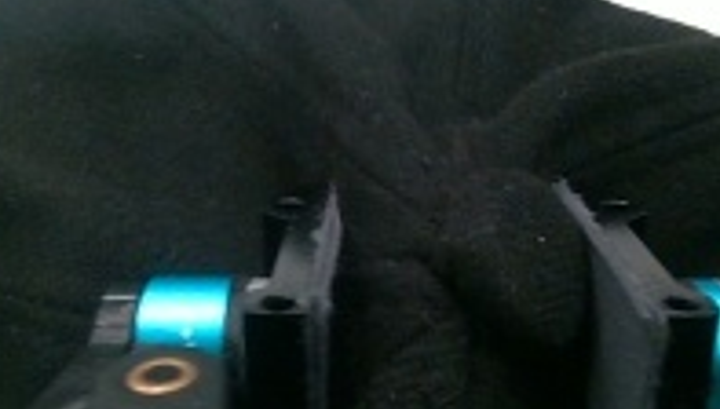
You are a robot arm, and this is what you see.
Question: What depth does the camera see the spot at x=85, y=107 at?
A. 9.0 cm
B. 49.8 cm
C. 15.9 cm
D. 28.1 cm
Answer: C.

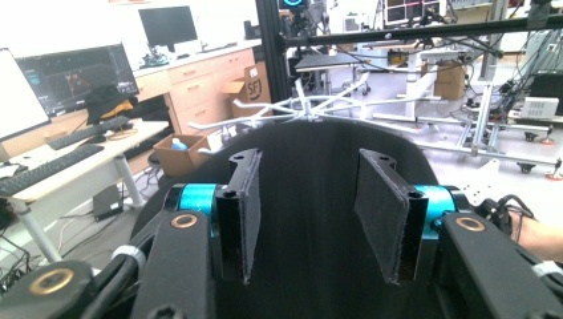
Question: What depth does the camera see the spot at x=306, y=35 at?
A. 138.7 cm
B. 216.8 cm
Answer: A.

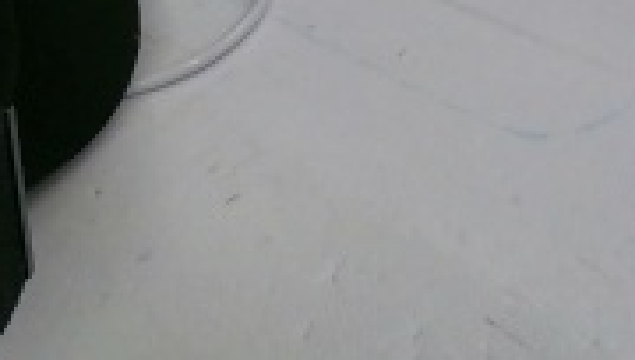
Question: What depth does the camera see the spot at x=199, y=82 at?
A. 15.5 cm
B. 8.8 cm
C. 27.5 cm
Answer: C.

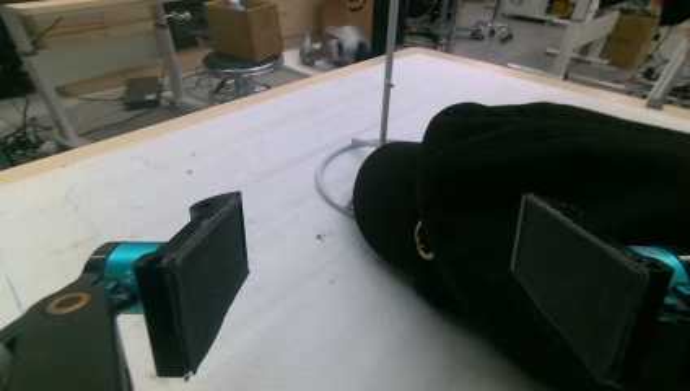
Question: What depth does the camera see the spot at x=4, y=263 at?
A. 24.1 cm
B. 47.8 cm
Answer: A.

